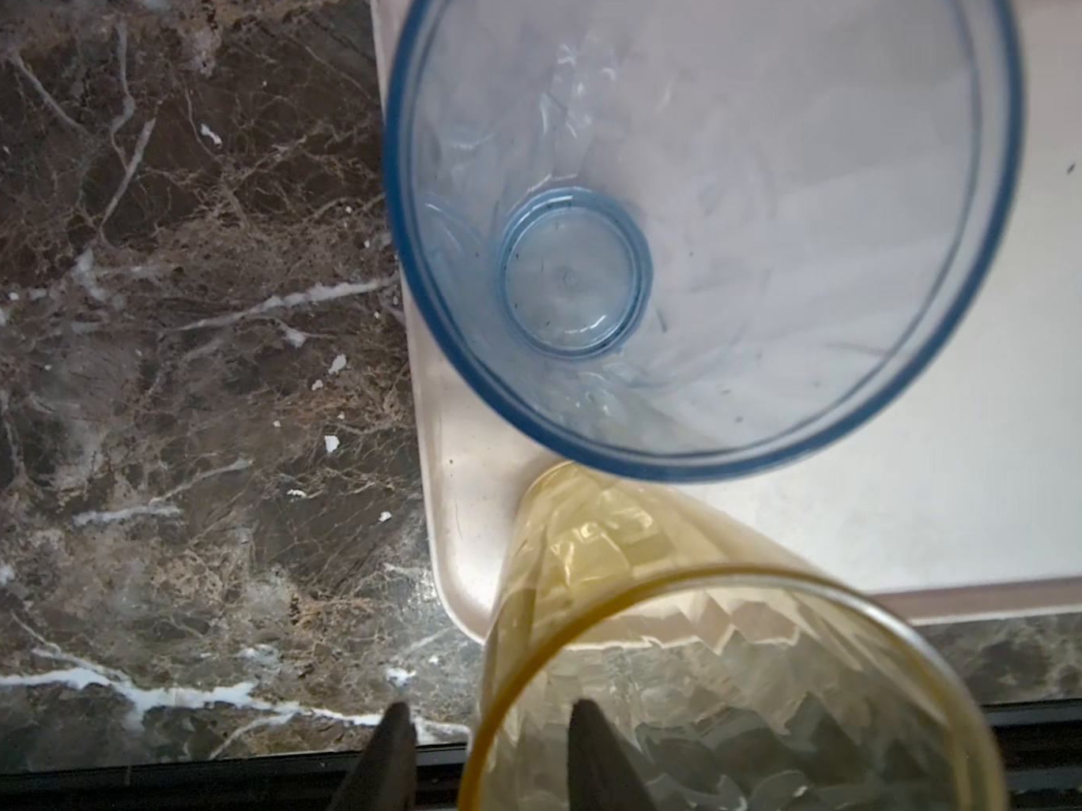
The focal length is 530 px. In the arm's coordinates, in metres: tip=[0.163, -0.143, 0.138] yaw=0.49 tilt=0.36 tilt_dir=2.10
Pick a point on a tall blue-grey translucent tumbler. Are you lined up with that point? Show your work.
Tall blue-grey translucent tumbler: pixel (699, 209)
Going straight down, the gripper lands at: (480, 733)
Gap right in the picture ≈ 0.083 m
Gap up in the picture ≈ 0.115 m
Picture right, in the arm's axes = (cos(yaw), sin(yaw)) = (cos(0.49), sin(0.49)) = (0.882, 0.471)
Picture up, in the arm's axes = (-sin(yaw), cos(yaw)) = (-0.471, 0.882)
Move = gap right × picture right + gap up × picture up = 0.083 × (0.882, 0.471) + 0.115 × (-0.471, 0.882) = (0.019, 0.141) m
New position = tip + move = (0.163, -0.143) + (0.019, 0.141) = (0.182, -0.002) m
Distance to move = √(0.019² + 0.141²) = 0.142 m
Lined up (within 0.02 m)? 0.142 ≥ 0.02, so no
